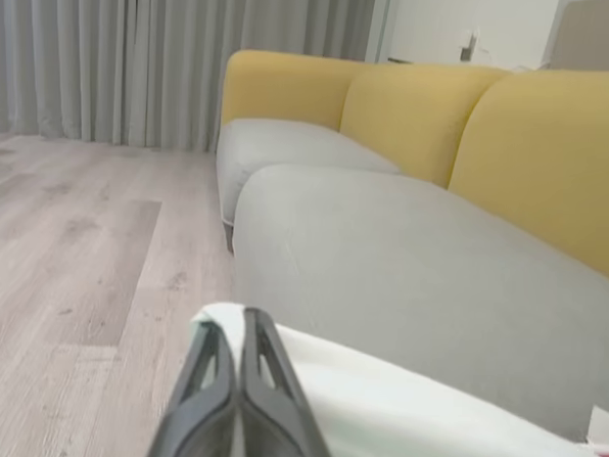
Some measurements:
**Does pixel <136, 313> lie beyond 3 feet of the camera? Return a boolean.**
true

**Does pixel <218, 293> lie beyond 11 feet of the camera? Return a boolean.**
false

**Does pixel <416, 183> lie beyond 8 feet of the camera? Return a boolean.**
false

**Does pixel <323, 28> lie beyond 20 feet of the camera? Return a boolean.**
false

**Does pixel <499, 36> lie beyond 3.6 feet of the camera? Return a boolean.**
true

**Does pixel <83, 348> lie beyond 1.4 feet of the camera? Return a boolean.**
true

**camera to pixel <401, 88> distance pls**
6.4 feet

